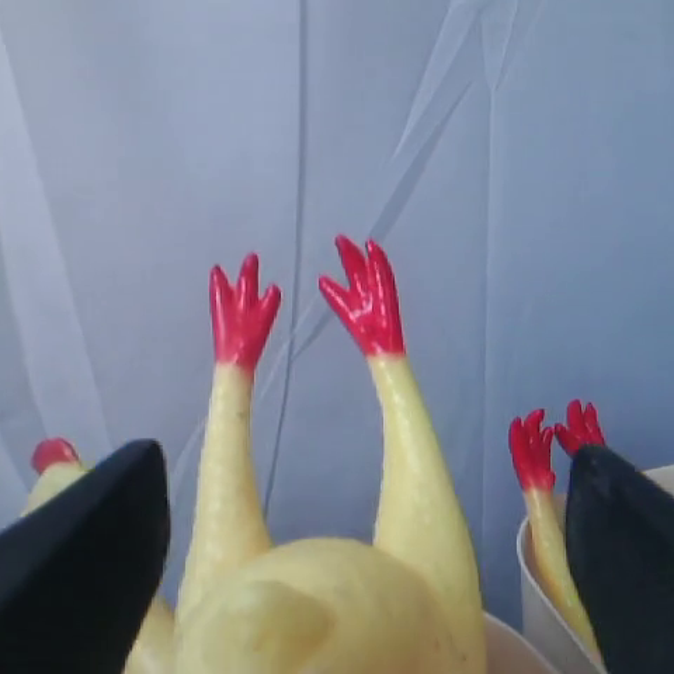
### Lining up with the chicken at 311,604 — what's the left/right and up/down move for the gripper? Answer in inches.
The move is 1 inch left and 2 inches down.

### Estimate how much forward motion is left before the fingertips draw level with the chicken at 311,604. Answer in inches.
1 inch or so.

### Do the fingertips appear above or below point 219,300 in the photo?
The fingertips appear below point 219,300 in the photo.

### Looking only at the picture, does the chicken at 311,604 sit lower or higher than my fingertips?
The chicken at 311,604 is lower in the picture.

